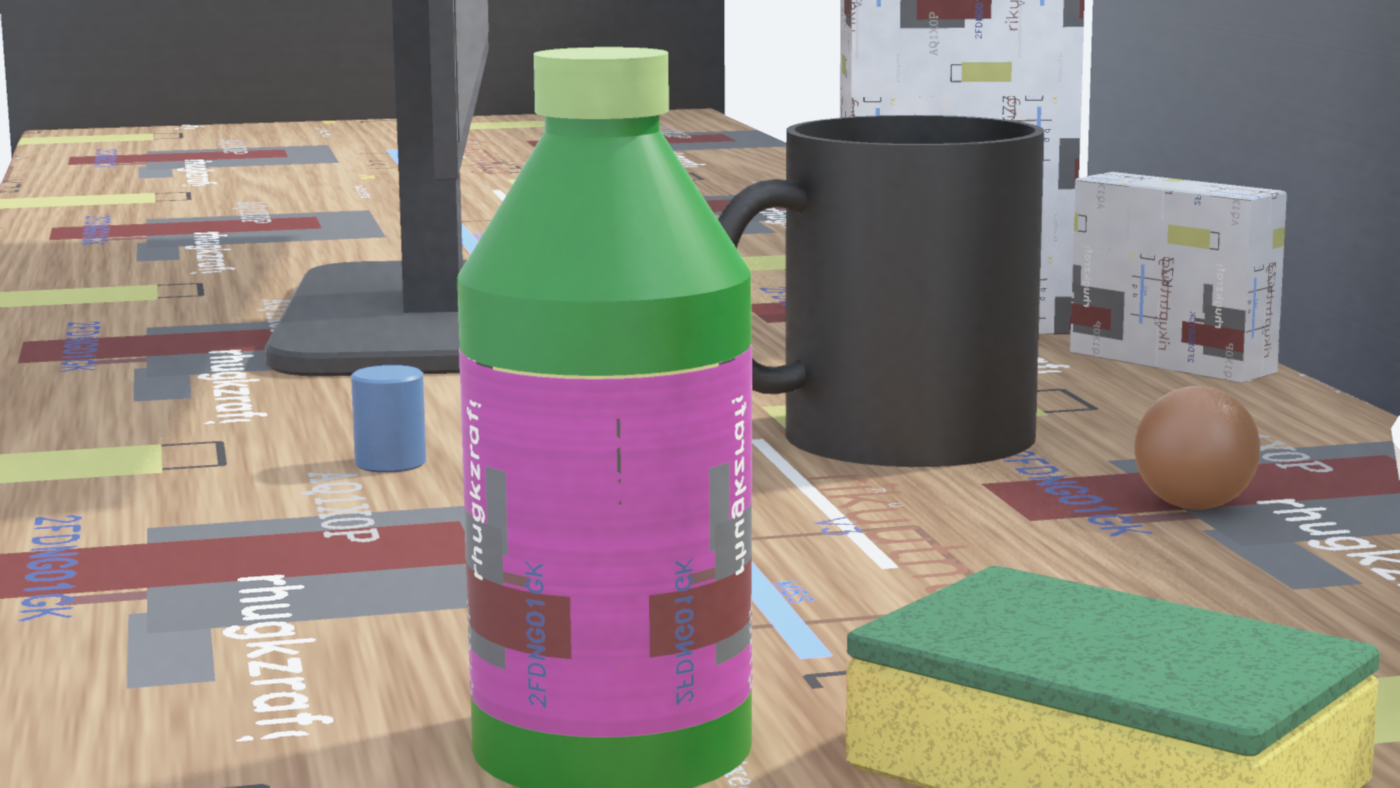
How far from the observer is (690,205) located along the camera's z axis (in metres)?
0.511

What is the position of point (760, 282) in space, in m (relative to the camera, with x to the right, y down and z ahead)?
(0.030, -0.055, 1.140)

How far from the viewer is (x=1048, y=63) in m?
0.985

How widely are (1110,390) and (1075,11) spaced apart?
0.581 ft

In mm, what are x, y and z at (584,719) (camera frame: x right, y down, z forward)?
(-26, 73, 515)

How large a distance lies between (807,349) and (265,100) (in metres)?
1.108

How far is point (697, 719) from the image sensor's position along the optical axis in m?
0.522

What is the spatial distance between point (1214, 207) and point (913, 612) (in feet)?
1.377

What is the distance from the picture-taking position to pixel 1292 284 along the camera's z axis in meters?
1.663

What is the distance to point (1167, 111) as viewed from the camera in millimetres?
1852

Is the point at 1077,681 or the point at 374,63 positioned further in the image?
the point at 374,63

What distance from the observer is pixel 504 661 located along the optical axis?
0.522 meters

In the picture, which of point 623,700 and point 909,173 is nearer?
point 623,700

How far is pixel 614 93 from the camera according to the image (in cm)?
50.2

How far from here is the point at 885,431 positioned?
796 millimetres

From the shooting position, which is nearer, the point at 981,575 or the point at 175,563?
the point at 981,575

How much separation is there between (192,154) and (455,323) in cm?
70.9
